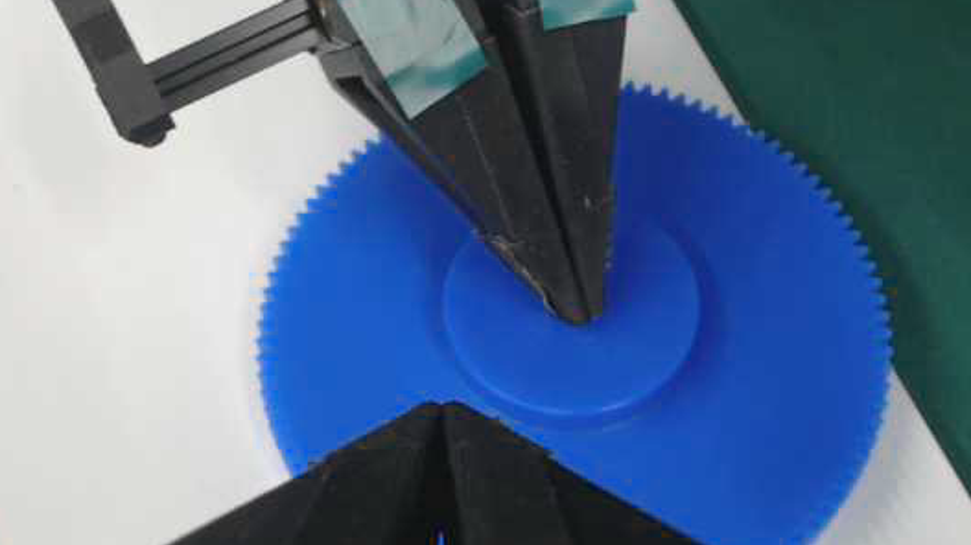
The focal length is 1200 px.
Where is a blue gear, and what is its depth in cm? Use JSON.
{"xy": [719, 400], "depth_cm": 27.7}
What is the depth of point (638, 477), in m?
0.27
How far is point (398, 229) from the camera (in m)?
0.30
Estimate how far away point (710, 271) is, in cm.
29.2
